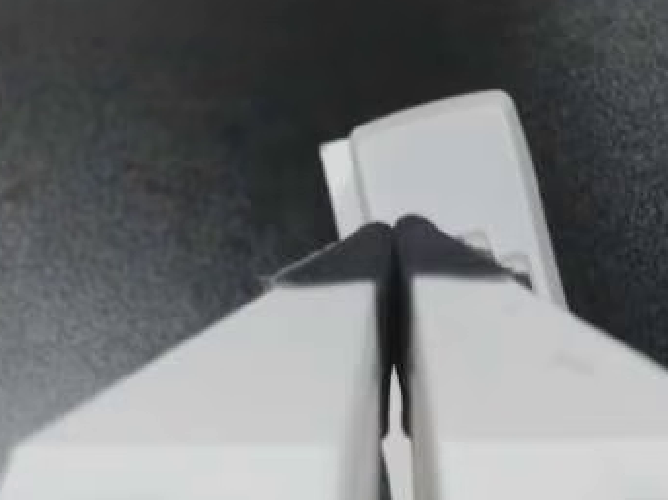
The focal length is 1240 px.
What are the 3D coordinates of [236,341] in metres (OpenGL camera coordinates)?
(-0.007, -0.007, -0.089)

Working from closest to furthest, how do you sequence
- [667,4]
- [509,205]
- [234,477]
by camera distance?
[234,477] → [509,205] → [667,4]

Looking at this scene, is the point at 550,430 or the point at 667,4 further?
the point at 667,4

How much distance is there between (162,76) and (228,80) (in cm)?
2.1

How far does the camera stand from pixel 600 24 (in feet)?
1.163

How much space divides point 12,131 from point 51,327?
2.67 inches

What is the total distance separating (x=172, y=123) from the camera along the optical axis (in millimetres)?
371

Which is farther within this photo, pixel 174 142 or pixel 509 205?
pixel 174 142

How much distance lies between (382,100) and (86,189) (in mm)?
91

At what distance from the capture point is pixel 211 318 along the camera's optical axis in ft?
1.126

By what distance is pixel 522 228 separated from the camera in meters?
0.307

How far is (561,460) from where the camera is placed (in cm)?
6.7

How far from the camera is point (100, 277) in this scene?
0.355m

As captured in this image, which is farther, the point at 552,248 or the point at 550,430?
the point at 552,248

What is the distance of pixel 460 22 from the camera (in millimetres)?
364

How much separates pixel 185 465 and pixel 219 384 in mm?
13

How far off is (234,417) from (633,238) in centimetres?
26.8

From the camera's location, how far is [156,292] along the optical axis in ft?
1.148

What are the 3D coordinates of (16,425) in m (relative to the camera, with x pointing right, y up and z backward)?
(-0.087, -0.048, -0.342)

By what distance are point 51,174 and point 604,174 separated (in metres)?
0.162

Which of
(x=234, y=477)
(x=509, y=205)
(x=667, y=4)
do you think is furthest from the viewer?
(x=667, y=4)

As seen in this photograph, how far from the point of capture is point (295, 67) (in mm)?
370

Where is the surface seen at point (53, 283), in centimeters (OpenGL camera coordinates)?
(-8.0, -1.0, -35.7)
